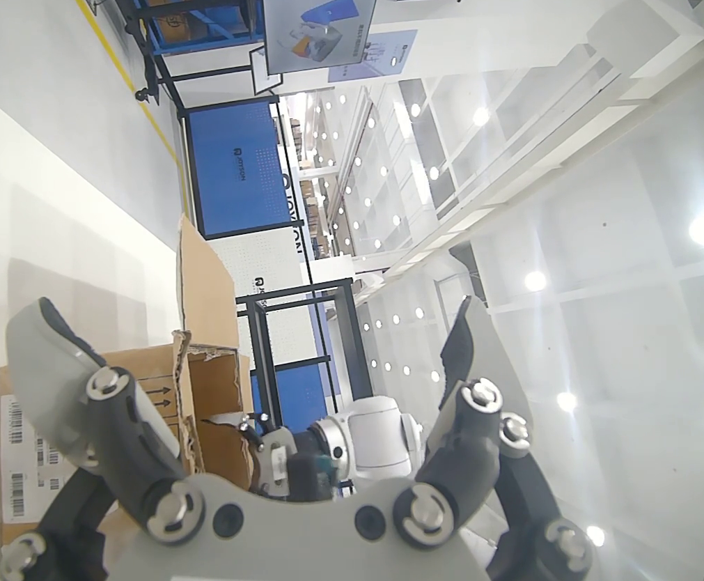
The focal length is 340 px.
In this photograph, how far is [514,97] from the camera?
5.040m

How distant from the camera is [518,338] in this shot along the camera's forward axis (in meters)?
5.576

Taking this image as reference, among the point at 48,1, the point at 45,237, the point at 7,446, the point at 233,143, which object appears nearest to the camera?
the point at 7,446

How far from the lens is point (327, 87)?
3.661m

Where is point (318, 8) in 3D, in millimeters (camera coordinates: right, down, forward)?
(-220, -1985, 2236)

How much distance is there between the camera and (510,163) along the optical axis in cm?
527.9

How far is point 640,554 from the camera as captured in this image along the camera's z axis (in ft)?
14.522

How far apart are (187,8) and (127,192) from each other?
1.452 meters

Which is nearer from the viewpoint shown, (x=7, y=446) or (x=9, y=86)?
(x=7, y=446)

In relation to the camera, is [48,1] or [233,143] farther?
[233,143]

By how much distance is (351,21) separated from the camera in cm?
242.8

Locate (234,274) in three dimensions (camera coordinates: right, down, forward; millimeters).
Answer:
(-1207, -161, 3309)

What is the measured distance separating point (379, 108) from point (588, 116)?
293.3cm

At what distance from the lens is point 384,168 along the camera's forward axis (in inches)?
224.33

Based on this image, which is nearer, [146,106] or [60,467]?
[60,467]

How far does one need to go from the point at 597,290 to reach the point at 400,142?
3.561m

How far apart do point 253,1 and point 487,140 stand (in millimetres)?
4194

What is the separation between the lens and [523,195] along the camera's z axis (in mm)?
5663

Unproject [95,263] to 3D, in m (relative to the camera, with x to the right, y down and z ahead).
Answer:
(-0.347, -0.036, 0.401)

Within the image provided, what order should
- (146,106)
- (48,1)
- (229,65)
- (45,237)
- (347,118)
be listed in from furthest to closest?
1. (347,118)
2. (229,65)
3. (146,106)
4. (48,1)
5. (45,237)

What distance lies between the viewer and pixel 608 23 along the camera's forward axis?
12.505 feet

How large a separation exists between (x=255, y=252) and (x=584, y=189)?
4.979 metres

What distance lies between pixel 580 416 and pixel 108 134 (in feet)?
20.683
